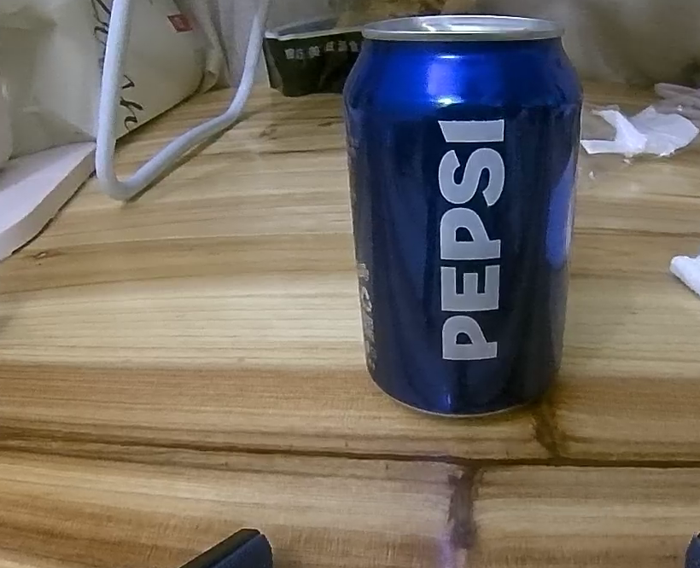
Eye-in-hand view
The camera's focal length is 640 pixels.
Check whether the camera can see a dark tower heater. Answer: no
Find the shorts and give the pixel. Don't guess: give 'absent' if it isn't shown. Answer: absent
Give a pixel on a blue Pepsi can, and its distance along the optical axis in mm. Don't guess: give 'absent' if it isn't shown. Answer: column 467, row 218, 153 millimetres
Is it the surface at column 267, row 407 or the surface at column 672, row 259 that's closer to the camera? Answer: It looks like the surface at column 267, row 407 is nearer.
Could you estimate how far the surface at column 360, row 446 is from the camera? Answer: About 186 millimetres.
Any wooden table in view? Answer: yes
